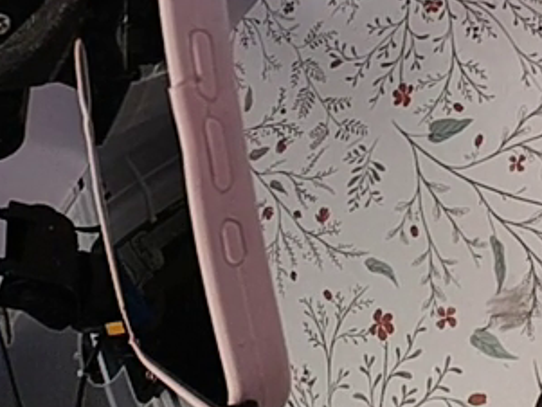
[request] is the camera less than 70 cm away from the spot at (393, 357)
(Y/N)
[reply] Y
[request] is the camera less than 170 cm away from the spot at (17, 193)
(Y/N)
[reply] Y
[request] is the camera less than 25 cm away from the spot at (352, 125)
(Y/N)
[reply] N
